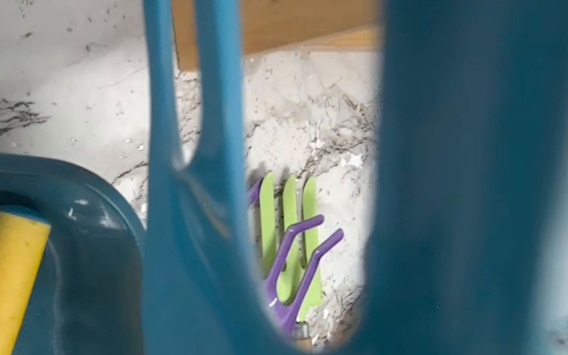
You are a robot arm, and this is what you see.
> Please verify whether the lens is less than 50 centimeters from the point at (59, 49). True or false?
true
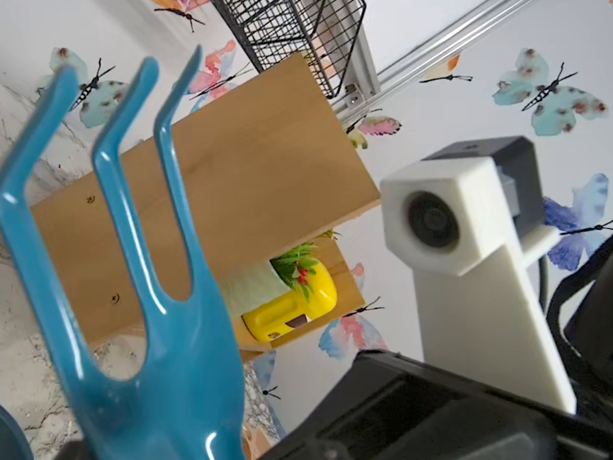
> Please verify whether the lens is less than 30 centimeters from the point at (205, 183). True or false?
false
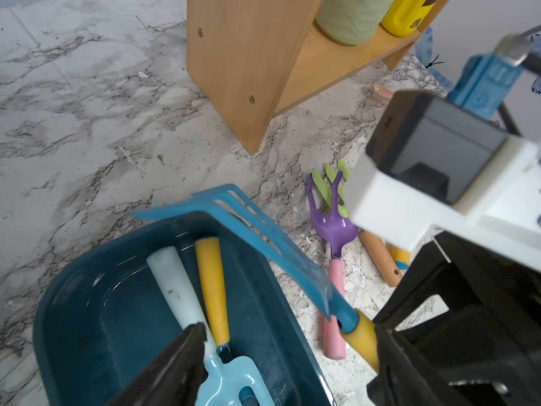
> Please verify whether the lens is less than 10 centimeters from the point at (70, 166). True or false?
false
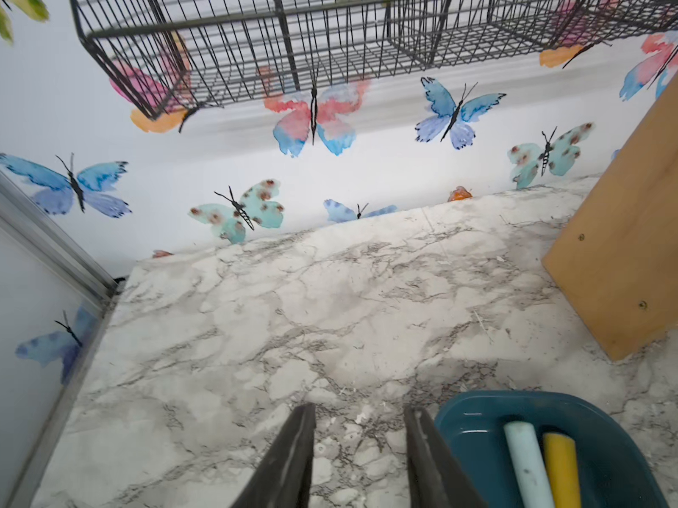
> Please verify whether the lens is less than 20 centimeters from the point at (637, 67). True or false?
false
